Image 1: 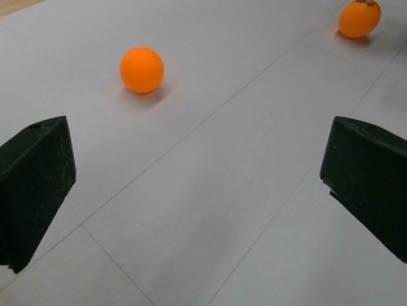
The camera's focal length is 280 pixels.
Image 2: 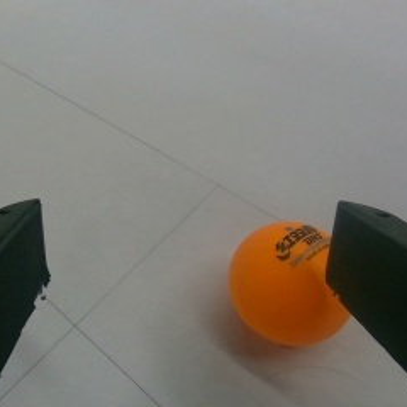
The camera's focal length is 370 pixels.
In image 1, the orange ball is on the left.
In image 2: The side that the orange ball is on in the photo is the right.
